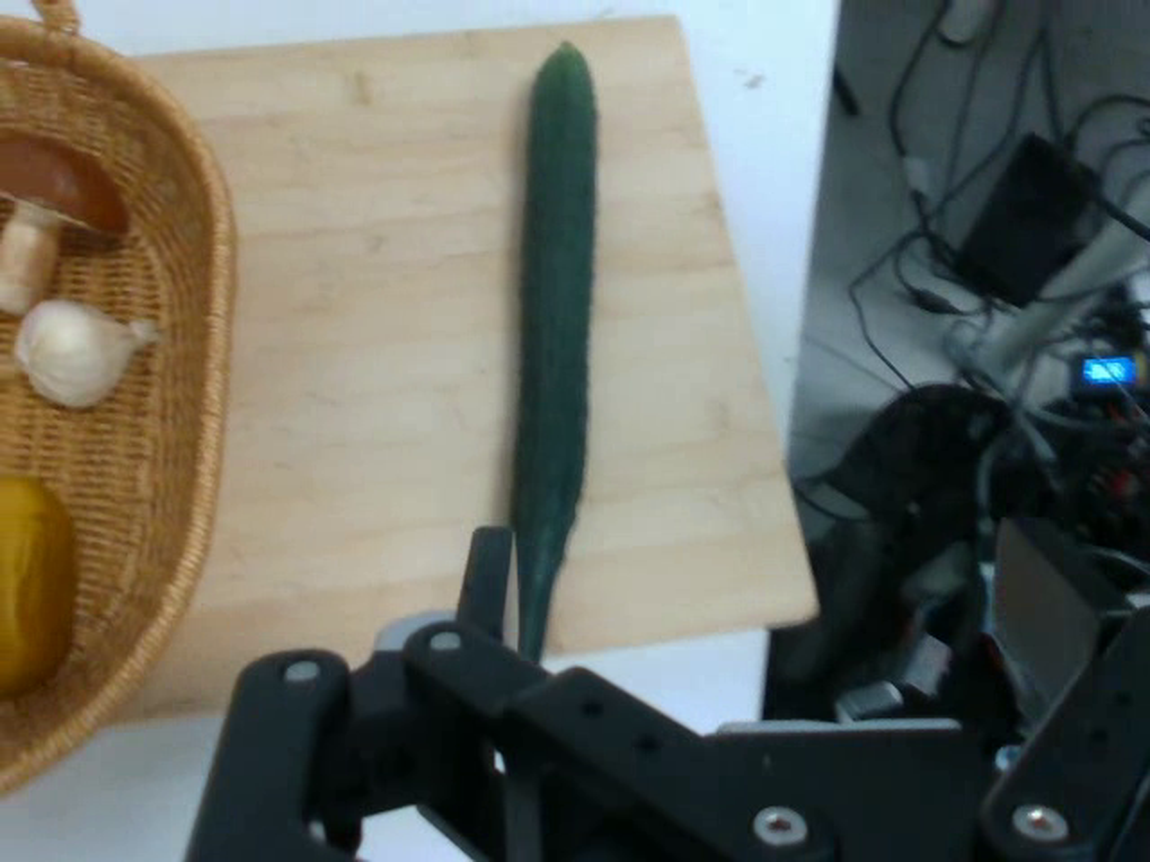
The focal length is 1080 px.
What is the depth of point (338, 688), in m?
0.127
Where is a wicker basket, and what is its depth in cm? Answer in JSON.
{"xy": [173, 451], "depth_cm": 51.8}
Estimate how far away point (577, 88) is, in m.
0.582
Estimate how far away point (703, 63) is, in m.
0.645
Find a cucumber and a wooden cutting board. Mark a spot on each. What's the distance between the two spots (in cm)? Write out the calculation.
Cucumber: pixel (552, 325), depth ≈ 53.0 cm
Wooden cutting board: pixel (378, 358), depth ≈ 55.4 cm
Difference across the image ≈ 9.0 cm
Depth difference = 55.4 − 53.0 = 2.4 cm
Straight-line distance = √(difference across the image² + depth difference²) = √(9.0² + 2.4²) = 9.3 cm
